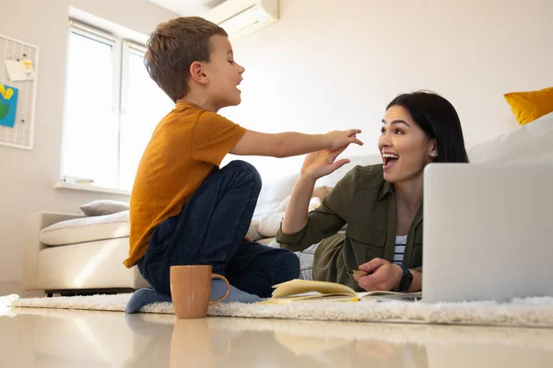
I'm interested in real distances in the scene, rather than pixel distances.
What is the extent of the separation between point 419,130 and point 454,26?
80.9 inches

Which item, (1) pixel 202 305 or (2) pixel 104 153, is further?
(2) pixel 104 153

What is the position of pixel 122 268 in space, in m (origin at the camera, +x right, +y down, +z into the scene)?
(-0.86, 0.47, 2.98)

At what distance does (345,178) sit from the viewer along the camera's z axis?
1647 millimetres

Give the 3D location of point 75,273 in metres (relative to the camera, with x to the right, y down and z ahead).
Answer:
(-1.23, 0.55, 3.27)

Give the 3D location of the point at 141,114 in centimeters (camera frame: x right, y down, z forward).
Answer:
(-127, -65, 505)

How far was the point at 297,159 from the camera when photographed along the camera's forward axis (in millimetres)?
4234

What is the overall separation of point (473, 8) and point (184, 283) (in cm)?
286

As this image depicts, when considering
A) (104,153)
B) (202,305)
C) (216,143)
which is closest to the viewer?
(202,305)

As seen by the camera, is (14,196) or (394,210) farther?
(14,196)

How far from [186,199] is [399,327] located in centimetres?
70

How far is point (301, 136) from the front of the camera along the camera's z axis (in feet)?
4.68

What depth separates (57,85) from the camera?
4215 mm

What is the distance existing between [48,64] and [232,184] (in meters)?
3.41

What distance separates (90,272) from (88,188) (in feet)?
4.12

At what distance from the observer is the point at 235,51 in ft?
16.1

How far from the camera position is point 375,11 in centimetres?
381

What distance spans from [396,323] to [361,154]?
9.74 ft

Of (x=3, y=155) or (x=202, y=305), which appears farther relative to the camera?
(x=3, y=155)

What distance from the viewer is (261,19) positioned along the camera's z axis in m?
4.51

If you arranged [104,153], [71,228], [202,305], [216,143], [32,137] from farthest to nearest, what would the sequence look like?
[104,153] > [32,137] > [71,228] > [216,143] > [202,305]

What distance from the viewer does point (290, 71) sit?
4395 mm

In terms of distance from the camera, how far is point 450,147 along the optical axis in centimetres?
155
